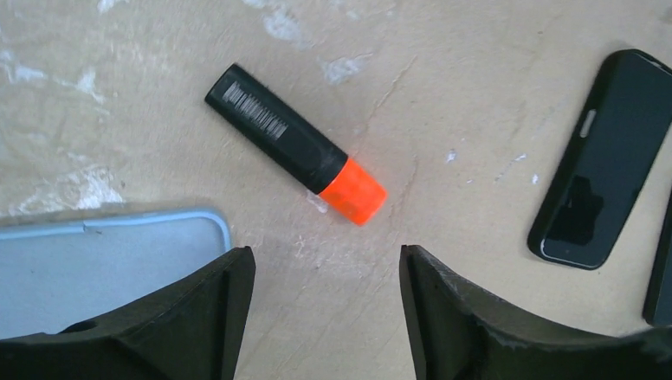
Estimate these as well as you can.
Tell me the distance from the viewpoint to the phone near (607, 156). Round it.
About 25 centimeters
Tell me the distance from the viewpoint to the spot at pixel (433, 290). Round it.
About 10 centimeters
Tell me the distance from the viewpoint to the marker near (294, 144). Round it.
About 19 centimeters
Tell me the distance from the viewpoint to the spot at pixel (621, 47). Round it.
About 24 centimeters
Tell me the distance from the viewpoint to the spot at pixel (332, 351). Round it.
About 24 centimeters
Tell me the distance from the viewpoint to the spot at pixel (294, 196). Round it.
About 21 centimeters
